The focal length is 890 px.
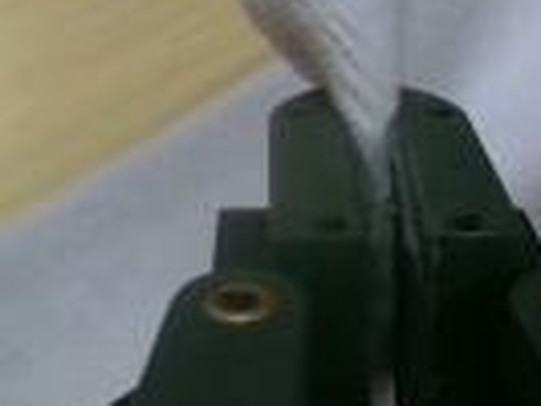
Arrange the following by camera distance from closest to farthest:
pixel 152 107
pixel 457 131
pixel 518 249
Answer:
pixel 518 249, pixel 457 131, pixel 152 107

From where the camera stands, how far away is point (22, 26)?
1.430ft

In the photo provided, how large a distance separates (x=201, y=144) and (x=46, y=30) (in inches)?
4.28

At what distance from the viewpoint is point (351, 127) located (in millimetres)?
109

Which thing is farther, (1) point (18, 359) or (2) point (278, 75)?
(2) point (278, 75)

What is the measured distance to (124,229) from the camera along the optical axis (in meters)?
0.359

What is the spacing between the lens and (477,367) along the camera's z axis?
8.2 centimetres

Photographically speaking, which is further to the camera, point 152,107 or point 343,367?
point 152,107

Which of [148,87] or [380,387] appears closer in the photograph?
[380,387]

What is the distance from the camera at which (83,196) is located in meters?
0.367

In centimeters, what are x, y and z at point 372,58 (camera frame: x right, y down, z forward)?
(1.3, -1.9, 11.5)

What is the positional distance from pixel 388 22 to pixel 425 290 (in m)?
0.053

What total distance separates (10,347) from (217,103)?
0.502 feet

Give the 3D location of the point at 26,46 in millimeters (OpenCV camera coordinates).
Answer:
(-119, -77, 427)

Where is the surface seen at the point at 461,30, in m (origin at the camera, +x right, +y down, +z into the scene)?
(0.035, -0.032, 0.159)

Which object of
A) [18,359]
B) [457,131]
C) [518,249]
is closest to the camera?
[518,249]

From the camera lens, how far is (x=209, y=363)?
0.066m

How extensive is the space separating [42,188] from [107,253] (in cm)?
4.4

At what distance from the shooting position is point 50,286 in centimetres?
33.7

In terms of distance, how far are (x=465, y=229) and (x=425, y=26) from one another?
74 mm

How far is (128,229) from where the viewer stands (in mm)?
360

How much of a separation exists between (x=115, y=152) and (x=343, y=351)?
0.316 meters

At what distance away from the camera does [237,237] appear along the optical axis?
9.2cm
